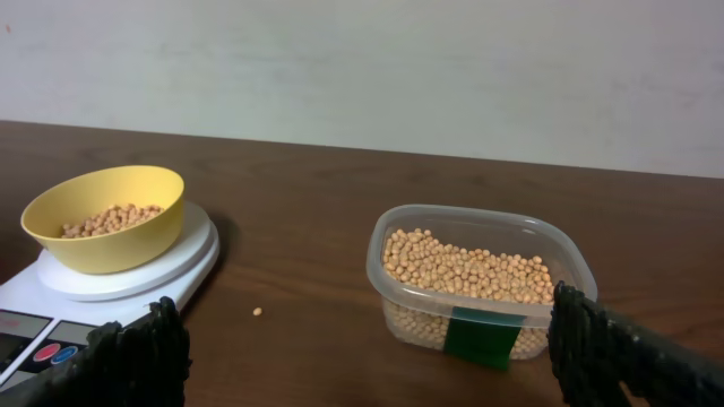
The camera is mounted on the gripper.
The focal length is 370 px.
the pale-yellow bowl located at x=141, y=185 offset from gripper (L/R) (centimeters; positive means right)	-21
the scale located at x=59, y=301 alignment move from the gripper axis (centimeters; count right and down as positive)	-24, 12
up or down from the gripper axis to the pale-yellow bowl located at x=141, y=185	down
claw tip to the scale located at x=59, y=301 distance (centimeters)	31
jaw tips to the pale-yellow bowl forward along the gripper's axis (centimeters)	26
